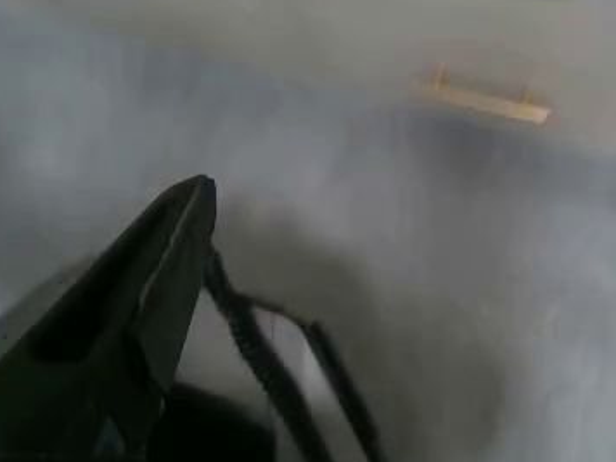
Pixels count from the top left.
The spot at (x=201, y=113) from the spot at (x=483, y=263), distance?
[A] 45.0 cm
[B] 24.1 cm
[A]

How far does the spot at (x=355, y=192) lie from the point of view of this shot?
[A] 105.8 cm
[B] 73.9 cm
[B]

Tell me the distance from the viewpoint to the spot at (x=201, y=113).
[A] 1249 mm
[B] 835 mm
[B]

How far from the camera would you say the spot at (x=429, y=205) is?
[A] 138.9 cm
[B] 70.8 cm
[B]

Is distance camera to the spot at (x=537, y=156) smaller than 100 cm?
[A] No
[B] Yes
[B]

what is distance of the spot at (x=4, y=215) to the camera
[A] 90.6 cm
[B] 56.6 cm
[A]

